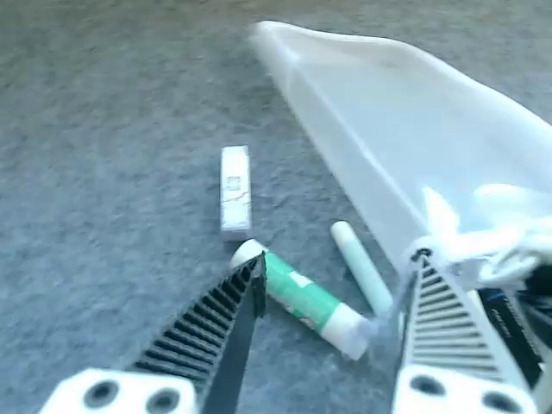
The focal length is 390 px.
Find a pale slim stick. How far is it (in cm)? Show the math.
Pixel: (362, 268)
Edges: (337, 222), (386, 310)
Apparent span = √((386 − 337)² + (310 − 222)²) = 101 px
Actual span ≈ 5.8 cm
Distance from the camera = focal length × actual span ÷ apparent span = 390 × 5.8 ÷ 101 = 22.4 cm
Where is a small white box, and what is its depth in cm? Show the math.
Pixel: (235, 191)
Edges: (220, 193), (250, 193)
Apparent span = 250 − 220 = 30 px
Actual span ≈ 1.9 cm
Distance from the camera = focal length × actual span ÷ apparent span = 390 × 1.9 ÷ 30 = 24.7 cm
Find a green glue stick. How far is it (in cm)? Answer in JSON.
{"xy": [302, 297], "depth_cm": 20.5}
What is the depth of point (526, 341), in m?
0.192
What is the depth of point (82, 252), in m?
0.230
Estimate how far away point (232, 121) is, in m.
0.296
